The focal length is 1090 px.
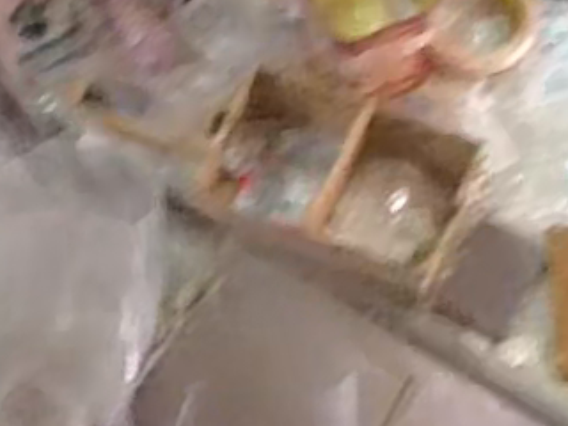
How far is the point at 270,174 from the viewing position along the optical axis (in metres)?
0.802

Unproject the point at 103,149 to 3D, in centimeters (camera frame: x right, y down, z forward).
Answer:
(-13.3, -4.7, 81.4)

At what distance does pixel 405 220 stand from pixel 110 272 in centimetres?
21.9

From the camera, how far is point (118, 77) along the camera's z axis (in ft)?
2.794

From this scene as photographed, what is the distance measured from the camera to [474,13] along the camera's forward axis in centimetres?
85.5

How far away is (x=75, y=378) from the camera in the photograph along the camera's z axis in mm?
800

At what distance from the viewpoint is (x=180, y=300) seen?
0.805 m

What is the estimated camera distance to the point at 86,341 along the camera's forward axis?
31.67 inches

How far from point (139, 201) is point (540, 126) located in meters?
0.304

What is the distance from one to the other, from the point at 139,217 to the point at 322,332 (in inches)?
14.43

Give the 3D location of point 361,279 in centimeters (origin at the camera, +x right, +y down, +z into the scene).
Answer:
(5.3, 4.6, 74.5)

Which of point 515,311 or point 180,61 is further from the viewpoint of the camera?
point 180,61

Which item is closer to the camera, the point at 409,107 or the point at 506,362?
the point at 506,362

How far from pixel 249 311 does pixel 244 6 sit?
418mm

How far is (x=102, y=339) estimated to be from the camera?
0.801 m

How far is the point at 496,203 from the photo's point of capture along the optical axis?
2.637 ft

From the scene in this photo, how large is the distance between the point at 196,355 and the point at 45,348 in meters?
0.401

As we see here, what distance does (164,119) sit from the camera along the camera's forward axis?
0.854 metres

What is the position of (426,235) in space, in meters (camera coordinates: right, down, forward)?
(0.102, 0.016, 0.768)

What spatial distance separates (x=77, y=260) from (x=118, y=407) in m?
0.112
